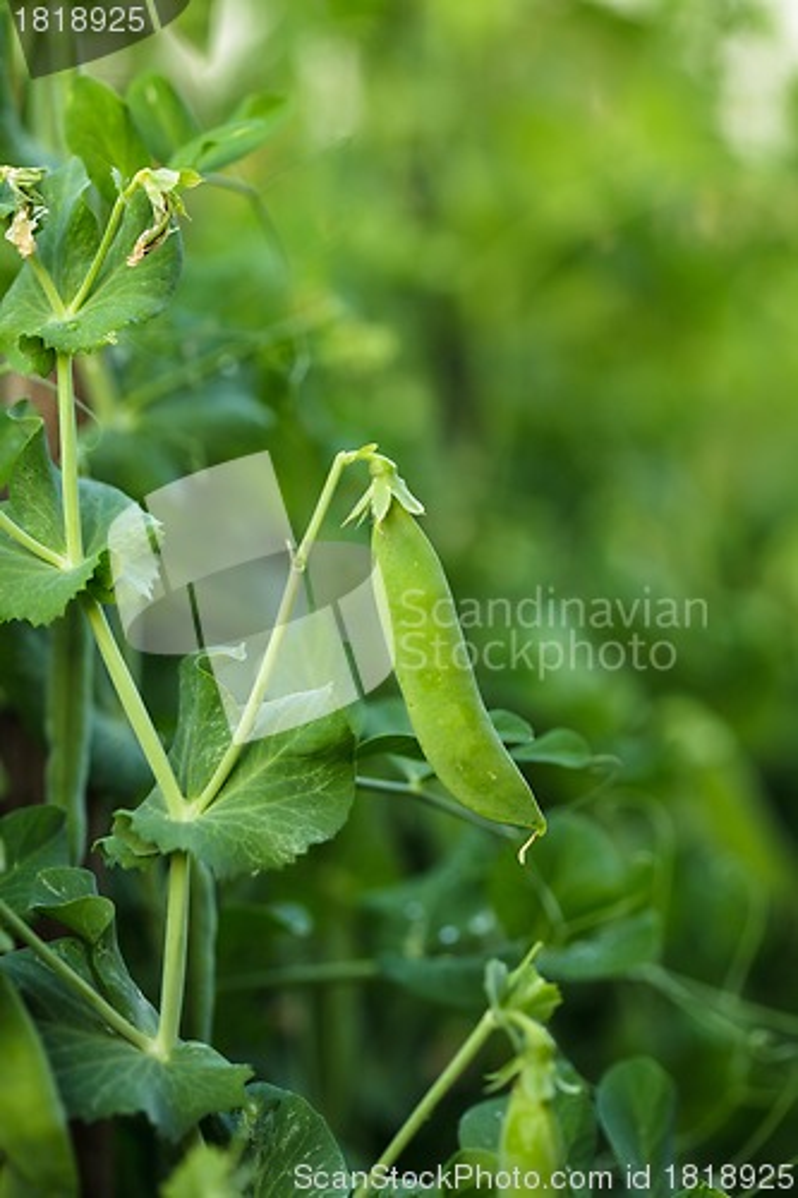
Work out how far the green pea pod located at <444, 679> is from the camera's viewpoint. Approximately 45.5cm.
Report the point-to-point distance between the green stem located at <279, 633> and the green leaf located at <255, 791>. Approximately 3.2cm.
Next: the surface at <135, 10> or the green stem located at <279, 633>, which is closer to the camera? The green stem located at <279, 633>.
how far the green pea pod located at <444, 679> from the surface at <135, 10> Approximately 18.7cm.
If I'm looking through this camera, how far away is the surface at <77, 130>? Approximately 51.6cm.
